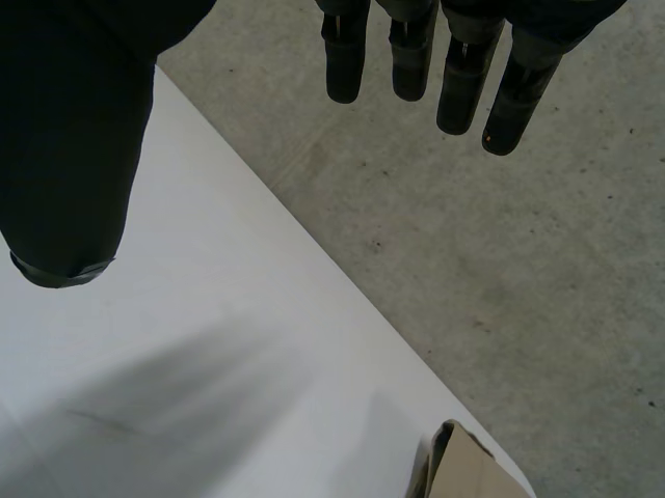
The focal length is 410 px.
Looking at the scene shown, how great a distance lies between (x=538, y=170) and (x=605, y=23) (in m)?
0.21

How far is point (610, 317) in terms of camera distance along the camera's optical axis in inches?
22.86

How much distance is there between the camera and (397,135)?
0.67 meters

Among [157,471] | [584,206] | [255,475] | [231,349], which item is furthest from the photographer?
[584,206]

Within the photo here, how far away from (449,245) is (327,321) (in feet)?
0.83

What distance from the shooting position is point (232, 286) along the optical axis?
1.361ft

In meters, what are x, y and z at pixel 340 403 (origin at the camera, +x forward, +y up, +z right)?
(0.403, -0.155, 0.011)

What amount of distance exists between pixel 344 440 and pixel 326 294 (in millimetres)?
243

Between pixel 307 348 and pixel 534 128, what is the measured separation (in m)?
0.46

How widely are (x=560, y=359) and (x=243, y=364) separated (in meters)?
0.50

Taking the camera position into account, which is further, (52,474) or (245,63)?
(245,63)

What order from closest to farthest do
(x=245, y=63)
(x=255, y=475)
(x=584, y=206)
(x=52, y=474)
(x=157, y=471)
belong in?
(x=52, y=474) → (x=157, y=471) → (x=255, y=475) → (x=584, y=206) → (x=245, y=63)

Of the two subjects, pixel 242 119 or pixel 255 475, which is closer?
pixel 255 475

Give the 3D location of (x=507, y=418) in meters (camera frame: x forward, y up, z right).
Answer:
(0.640, -0.273, 0.281)

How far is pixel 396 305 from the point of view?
0.69 meters

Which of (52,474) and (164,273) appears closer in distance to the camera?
(52,474)

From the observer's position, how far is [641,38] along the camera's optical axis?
0.54 metres

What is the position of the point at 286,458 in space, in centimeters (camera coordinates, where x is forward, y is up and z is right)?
(30.0, -15.7, -3.1)

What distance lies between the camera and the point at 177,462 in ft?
0.78

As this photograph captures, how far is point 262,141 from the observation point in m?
0.75

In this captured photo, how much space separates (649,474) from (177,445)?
673 mm

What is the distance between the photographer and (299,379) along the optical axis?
15.06 inches

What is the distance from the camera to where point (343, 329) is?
53.1 cm
